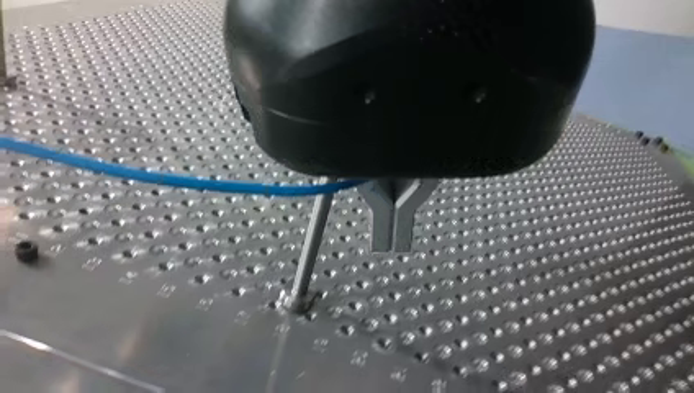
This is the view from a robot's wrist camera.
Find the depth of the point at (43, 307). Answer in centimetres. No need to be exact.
Roughly 22 centimetres from the viewpoint.
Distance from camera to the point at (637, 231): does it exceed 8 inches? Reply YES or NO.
YES
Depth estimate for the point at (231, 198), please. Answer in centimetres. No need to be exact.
It's about 33 centimetres away.
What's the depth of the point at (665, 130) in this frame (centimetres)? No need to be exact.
Estimated at 100 centimetres.
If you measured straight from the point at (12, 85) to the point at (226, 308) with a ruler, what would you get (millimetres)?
Somewhere around 281 millimetres.
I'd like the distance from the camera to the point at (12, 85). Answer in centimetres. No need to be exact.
The camera is 38 centimetres from the point at (12, 85).
